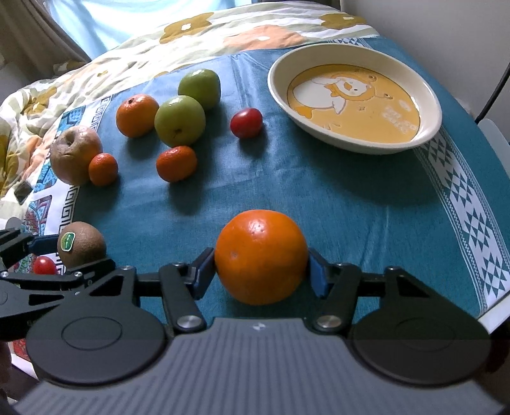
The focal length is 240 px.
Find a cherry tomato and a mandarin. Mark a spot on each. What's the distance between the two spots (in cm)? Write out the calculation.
Cherry tomato: pixel (247, 123), depth: about 22.0 cm
Mandarin: pixel (176, 163), depth: about 20.0 cm
Difference across the image: about 7.4 cm
Depth difference = 22.0 - 20.0 = 2.0 cm
Total distance = sqrt(difference across the image^2 + depth difference^2) = sqrt(7.4^2 + 2.0^2) = 7.7 cm
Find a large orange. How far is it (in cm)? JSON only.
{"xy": [261, 254], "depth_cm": 11.3}
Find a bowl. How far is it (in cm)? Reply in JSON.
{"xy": [369, 110], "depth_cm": 23.3}
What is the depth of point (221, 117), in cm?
25.7
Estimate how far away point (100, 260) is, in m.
0.157
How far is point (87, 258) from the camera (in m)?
0.160
